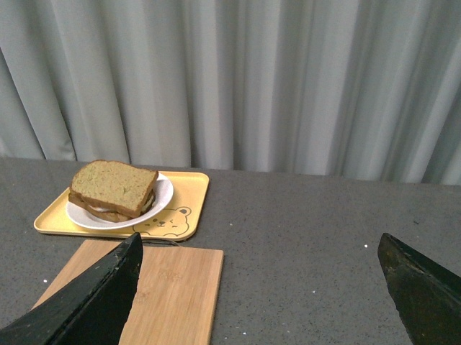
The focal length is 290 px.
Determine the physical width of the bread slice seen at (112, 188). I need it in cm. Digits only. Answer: 14.9
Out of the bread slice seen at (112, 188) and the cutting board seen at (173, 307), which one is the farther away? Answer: bread slice
